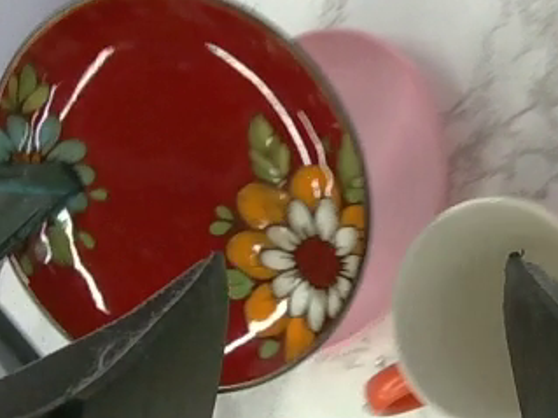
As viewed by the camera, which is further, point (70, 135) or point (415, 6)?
point (415, 6)

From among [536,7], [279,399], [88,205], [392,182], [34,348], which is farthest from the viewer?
[34,348]

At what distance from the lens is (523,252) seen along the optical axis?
0.255 metres

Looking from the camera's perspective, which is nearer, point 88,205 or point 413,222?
point 88,205

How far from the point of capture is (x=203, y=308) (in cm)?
12.9

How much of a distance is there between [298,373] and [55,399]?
1.143 feet

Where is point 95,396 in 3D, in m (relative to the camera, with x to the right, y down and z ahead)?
(-0.021, 0.021, 0.083)

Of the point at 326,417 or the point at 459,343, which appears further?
the point at 326,417

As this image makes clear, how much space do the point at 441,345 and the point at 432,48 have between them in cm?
20.0

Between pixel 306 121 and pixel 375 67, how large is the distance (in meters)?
0.171

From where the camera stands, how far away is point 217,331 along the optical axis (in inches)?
5.53

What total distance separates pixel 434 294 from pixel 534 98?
0.460ft

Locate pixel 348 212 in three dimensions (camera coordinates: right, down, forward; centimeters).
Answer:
(2.6, 0.1, 24.7)

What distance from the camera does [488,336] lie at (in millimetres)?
279

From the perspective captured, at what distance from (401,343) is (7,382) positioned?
0.610 ft

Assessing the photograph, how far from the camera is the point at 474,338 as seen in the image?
0.275m

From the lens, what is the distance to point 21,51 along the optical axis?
0.896ft

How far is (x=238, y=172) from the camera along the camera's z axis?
269 millimetres

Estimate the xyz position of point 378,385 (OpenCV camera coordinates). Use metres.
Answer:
(0.041, 0.071, 0.275)

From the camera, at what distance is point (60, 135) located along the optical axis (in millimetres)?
287

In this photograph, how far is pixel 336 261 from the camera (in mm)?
255

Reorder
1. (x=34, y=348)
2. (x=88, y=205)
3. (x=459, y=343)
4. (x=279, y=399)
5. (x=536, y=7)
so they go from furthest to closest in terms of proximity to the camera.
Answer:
(x=34, y=348), (x=279, y=399), (x=536, y=7), (x=88, y=205), (x=459, y=343)

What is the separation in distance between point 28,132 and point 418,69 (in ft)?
0.723
